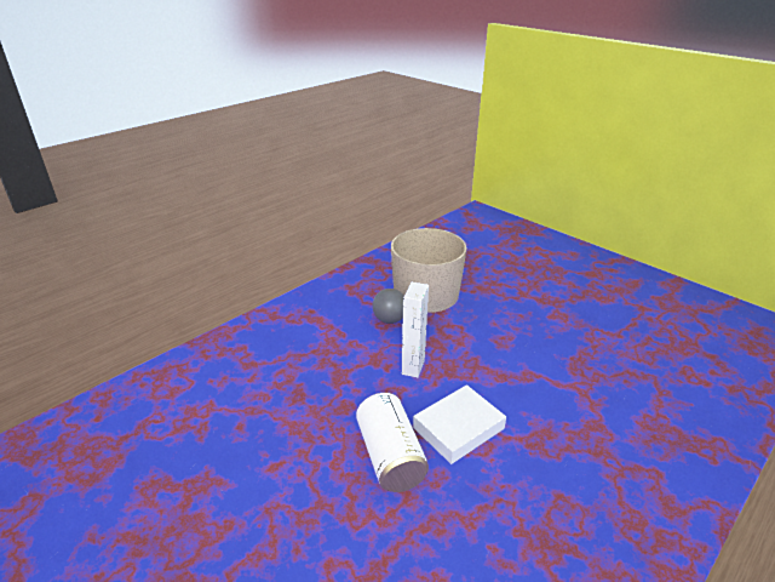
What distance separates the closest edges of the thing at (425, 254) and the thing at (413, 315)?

~12.6 centimeters.

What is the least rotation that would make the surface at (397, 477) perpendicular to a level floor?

~0 deg.

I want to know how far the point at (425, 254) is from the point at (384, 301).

~19.0 centimeters.

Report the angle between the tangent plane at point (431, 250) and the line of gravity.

~4 deg.

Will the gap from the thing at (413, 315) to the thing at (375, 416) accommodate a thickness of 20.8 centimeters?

No.

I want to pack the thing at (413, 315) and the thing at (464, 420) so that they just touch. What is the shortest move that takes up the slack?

~7.7 centimeters.

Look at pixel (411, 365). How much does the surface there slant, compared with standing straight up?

~0 deg.

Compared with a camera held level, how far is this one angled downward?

~34 deg.

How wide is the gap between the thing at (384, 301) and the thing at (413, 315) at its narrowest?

~7.7 centimeters.

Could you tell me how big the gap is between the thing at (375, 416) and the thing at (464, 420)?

~1.5 centimeters.

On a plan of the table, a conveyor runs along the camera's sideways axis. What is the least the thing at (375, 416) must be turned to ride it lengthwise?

~73 deg.

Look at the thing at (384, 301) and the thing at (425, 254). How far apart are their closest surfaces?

~1.6 centimeters.

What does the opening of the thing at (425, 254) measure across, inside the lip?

~13.3 centimeters.

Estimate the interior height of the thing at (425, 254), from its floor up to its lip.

~10.0 centimeters.

